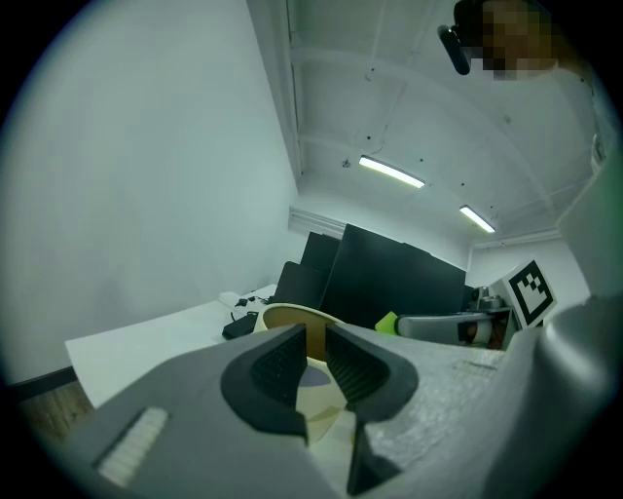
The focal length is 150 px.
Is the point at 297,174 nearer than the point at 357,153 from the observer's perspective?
No

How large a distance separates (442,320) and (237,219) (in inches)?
64.74

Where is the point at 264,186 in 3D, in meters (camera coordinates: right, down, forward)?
(-0.623, -0.814, 1.737)

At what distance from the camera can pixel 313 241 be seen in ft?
2.49

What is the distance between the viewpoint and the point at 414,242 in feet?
9.88

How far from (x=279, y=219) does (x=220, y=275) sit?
158.2cm

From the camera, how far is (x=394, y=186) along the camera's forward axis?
2.92m

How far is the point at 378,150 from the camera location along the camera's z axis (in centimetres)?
232.0

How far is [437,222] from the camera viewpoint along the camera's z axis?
307.1cm

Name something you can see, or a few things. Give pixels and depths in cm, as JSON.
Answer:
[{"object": "container", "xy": [283, 315], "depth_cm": 26.3}]

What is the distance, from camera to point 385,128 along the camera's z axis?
1.88 m

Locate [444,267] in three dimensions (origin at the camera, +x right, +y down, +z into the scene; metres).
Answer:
(0.476, 0.063, 0.427)

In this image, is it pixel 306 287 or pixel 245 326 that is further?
pixel 306 287

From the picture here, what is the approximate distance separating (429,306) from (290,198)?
114.99 inches

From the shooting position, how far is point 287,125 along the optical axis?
6.590 feet

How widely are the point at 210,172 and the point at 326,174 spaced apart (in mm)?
3022

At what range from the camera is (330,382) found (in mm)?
118

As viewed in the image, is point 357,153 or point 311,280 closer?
point 311,280
